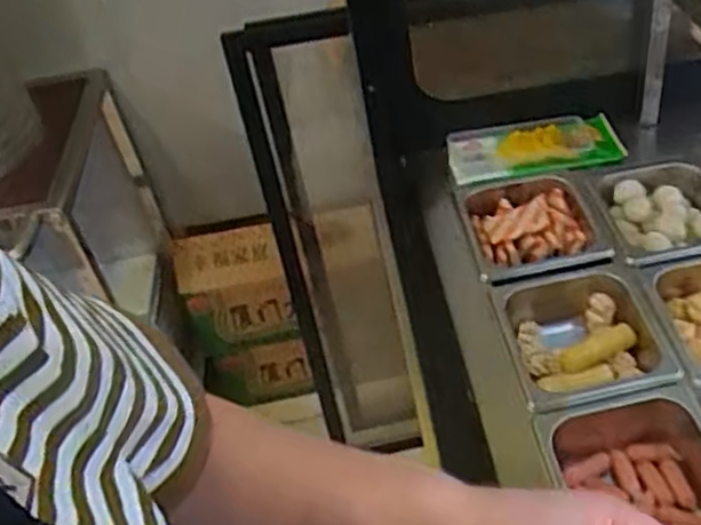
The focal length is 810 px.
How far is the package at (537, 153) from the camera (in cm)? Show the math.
Edge pixels: (448, 161), (617, 135)
True span ≈ 22.8 cm
Span in the image = √((617 - 448)² + (161 - 135)²) = 171 px
Depth = focal length × true span / span in the image = 810 × 22.8 / 171 = 108.0 cm
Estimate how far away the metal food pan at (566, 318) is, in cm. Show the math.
Edge pixels: (507, 351), (651, 318)
True span ≈ 15.7 cm
Span in the image = √((651 - 507)² + (351 - 318)²) = 148 px
Depth = focal length × true span / span in the image = 810 × 15.7 / 148 = 85.9 cm
